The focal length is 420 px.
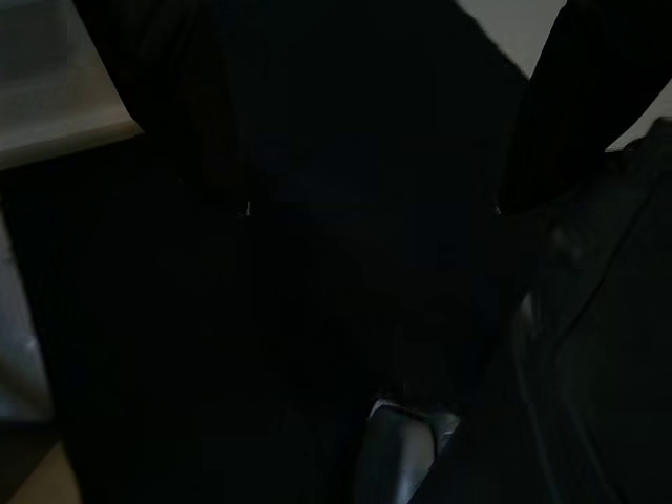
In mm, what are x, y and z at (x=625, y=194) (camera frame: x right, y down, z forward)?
(56, -12, 79)

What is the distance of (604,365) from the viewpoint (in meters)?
0.091

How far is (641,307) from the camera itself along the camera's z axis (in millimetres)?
78

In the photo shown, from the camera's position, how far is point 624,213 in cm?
7.8

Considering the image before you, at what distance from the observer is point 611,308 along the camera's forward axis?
0.279ft

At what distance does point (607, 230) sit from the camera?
0.271 feet

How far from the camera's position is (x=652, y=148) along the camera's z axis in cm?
8.1

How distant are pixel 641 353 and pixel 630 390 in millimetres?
11

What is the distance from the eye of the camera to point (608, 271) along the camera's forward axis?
0.274ft

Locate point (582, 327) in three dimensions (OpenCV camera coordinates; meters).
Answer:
(0.056, 0.016, 0.095)

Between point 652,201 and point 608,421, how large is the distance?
3.04 inches

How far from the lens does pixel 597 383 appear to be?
0.107 meters

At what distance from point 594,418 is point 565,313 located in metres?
0.047

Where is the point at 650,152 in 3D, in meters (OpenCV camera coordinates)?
(0.061, -0.020, 0.079)

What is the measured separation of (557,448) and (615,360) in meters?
0.055

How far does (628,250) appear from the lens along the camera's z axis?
77mm
